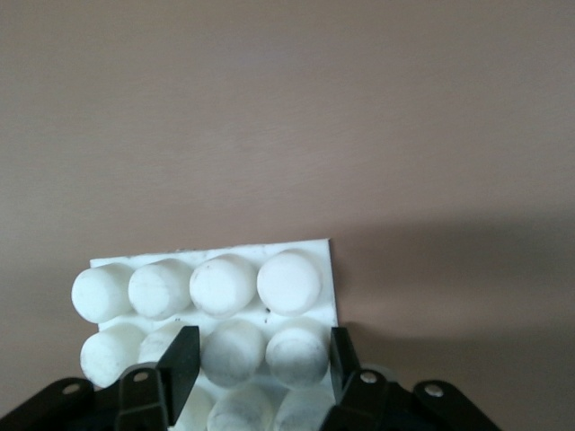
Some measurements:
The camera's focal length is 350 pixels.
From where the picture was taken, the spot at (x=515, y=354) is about 148 millimetres away.
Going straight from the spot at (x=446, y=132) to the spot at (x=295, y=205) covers 74 millimetres.
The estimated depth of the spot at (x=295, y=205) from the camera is 166 millimetres.
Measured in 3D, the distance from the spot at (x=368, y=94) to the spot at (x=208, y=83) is 79 millimetres.
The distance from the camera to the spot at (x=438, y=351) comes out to 155 millimetres.
